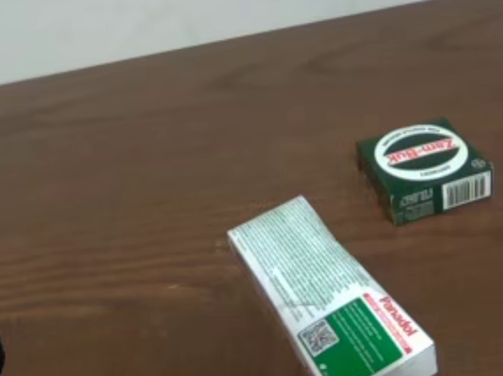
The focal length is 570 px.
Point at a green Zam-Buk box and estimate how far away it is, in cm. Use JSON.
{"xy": [430, 173], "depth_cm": 33.5}
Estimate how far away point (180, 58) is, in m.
0.602
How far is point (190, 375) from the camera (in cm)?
28.0
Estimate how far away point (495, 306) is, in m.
0.279
